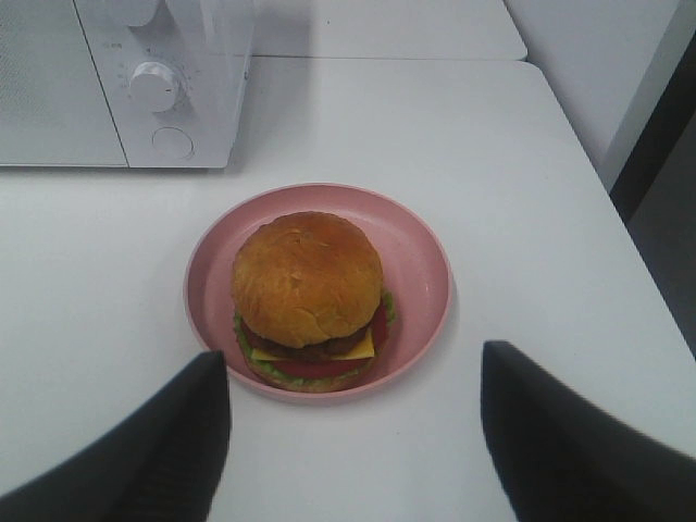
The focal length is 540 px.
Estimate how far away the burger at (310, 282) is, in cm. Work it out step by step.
Physical size ≈ 12.1 cm
Edges: (304, 212), (321, 391)
Apparent size = sqrt((321 - 304)^2 + (391 - 212)^2) = 180 px
Depth = focal length * physical size / apparent size = 540 * 12.1 / 180 = 36.3 cm
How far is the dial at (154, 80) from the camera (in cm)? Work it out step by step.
Physical size ≈ 4.0 cm
Edges: (154, 62), (154, 112)
Apparent size = 112 - 62 = 50 px
Depth = focal length * physical size / apparent size = 540 * 4.0 / 50 = 43.2 cm
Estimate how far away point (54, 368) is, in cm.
39.2
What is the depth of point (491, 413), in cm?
11.5
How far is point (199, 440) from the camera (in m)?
0.096
